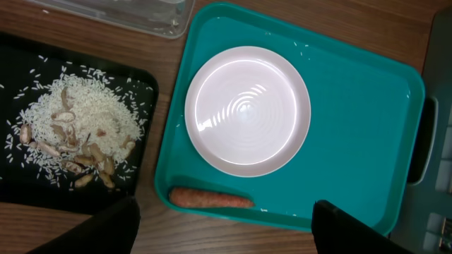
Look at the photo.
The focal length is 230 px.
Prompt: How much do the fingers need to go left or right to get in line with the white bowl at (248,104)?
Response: 33 millimetres to the right

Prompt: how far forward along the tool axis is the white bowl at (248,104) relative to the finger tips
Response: 255 millimetres

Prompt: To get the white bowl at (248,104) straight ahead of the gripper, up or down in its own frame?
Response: down

